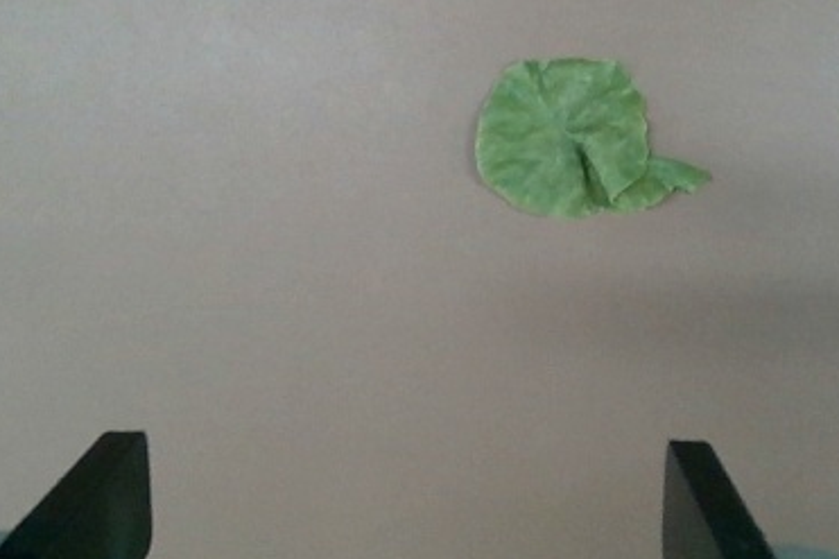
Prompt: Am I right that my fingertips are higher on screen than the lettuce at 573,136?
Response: no

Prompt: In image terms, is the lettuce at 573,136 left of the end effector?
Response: no

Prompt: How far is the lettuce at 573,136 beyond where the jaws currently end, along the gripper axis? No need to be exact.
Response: 16 inches

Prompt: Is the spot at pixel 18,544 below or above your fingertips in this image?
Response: below

